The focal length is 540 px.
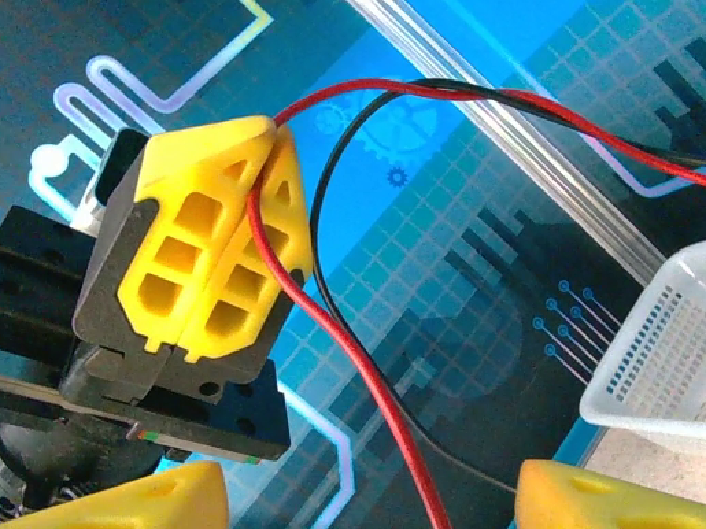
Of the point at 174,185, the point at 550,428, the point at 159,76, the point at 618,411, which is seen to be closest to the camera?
the point at 174,185

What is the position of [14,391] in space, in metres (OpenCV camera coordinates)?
(-0.090, 0.034, 0.142)

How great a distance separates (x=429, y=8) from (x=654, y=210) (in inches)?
16.75

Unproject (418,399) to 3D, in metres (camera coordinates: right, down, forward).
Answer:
(0.088, 0.182, 0.714)

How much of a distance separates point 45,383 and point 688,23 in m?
0.64

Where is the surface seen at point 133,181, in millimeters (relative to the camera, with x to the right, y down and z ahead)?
(-55, -21, 137)

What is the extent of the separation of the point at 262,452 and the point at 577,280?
2.419 feet

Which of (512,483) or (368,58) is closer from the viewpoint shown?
(512,483)

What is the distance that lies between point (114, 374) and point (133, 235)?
0.04m

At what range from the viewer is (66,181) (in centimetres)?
65.4

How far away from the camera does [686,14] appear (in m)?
0.54

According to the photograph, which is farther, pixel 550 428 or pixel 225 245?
pixel 550 428

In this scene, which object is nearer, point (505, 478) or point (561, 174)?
point (505, 478)

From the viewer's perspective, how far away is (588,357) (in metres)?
0.79

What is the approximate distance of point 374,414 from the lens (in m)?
0.70

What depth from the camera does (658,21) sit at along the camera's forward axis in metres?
0.56

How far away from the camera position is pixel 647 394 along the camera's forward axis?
0.59 m

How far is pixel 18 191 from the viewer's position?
2.096 ft

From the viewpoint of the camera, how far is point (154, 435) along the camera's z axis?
0.15 metres

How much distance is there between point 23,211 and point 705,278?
0.70m

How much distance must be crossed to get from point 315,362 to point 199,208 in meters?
0.57

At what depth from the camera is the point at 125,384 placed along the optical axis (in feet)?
0.46

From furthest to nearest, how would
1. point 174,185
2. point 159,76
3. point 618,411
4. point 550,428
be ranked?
point 550,428 > point 159,76 > point 618,411 > point 174,185
